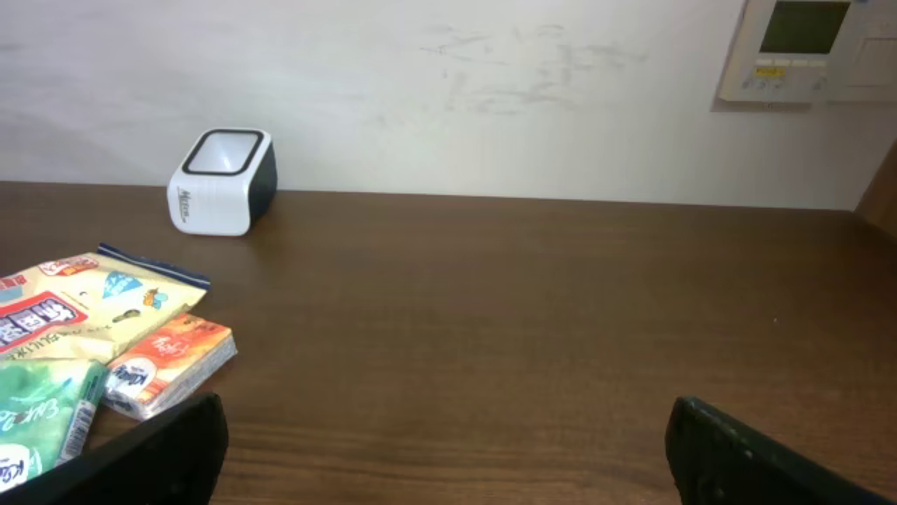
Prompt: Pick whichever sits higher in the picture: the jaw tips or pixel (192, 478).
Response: The jaw tips are higher in the picture.

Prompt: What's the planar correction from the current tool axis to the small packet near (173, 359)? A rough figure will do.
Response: To line the gripper up with the small packet near (173, 359) in its own frame, it should move 18 cm left and 12 cm down.

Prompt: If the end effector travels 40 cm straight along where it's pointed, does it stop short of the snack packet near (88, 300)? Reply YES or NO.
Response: NO

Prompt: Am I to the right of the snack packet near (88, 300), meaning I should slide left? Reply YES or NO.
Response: YES

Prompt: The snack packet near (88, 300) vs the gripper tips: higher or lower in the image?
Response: In the image, the snack packet near (88, 300) appears higher than the gripper tips.

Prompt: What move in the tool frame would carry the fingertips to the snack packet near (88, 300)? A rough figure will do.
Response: Move 28 cm left, 11 cm down and 23 cm forward.

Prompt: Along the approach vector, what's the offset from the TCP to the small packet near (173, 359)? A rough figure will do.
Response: The small packet near (173, 359) is 17 cm ahead.

